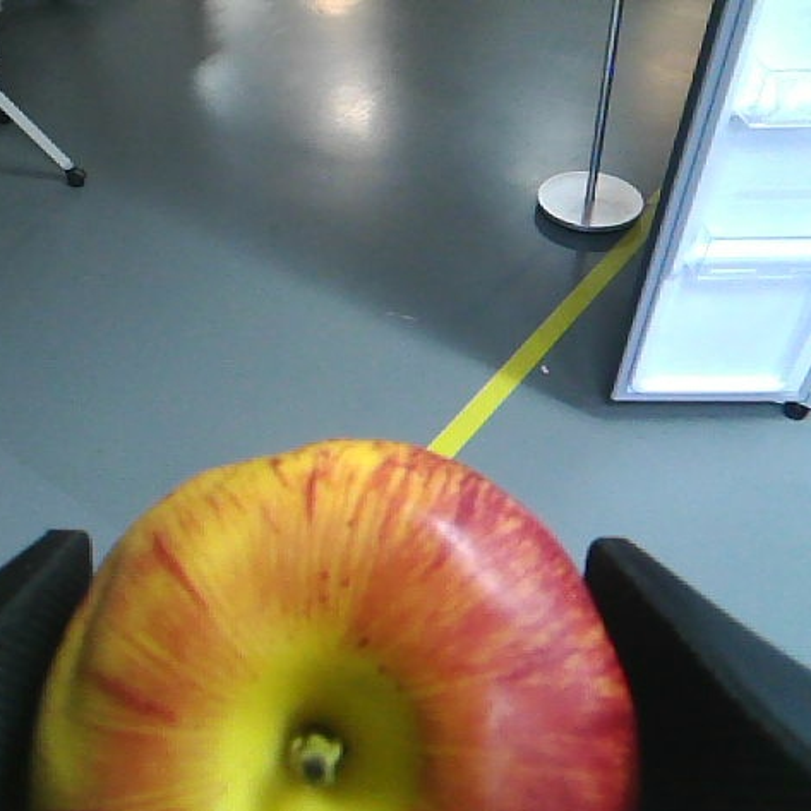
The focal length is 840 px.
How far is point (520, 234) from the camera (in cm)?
221.4
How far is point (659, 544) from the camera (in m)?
1.490
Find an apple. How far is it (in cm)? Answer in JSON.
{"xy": [338, 633], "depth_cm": 9.0}
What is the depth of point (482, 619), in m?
0.090
